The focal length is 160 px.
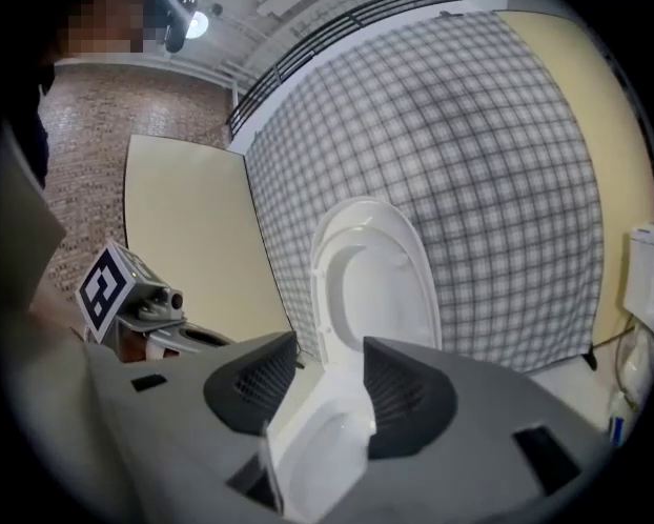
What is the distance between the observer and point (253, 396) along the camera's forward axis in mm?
60

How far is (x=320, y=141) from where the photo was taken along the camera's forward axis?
633mm

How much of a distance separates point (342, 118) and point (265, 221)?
836 mm

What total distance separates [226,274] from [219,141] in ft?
8.318

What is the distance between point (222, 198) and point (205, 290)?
63.3 centimetres

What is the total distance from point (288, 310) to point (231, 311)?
1.457 feet

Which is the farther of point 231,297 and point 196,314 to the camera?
point 231,297

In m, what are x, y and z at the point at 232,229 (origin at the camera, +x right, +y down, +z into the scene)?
(-0.654, -0.221, 0.996)

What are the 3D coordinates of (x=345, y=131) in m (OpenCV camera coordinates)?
(0.079, -0.549, 0.550)

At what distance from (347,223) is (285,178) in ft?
2.097

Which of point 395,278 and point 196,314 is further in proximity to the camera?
point 196,314

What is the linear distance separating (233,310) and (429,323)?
3.458ft

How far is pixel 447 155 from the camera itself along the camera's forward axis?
0.398 meters

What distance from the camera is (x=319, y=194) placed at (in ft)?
2.375

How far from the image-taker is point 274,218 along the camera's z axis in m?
1.020

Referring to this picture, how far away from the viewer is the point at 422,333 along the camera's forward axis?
330 millimetres

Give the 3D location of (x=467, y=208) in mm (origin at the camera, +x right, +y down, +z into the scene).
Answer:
(469, -174, 414)

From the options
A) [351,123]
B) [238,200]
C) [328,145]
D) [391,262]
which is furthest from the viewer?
[238,200]

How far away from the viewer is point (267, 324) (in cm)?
110.5

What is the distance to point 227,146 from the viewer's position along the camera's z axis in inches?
80.14

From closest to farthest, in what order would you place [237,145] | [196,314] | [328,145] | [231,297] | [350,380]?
[350,380] → [328,145] → [196,314] → [231,297] → [237,145]

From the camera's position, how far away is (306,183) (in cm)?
75.5

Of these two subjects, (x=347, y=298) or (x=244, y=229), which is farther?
(x=244, y=229)
